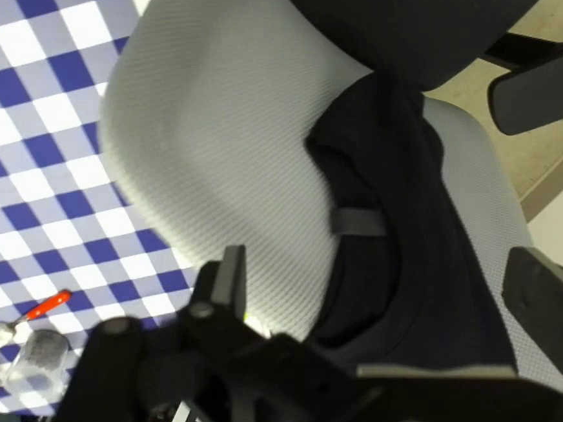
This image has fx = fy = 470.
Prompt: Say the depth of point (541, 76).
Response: Around 70.0 centimeters.

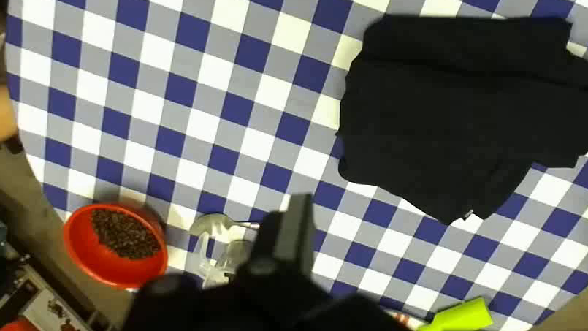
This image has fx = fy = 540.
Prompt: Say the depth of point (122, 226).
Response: Around 92.2 centimeters.

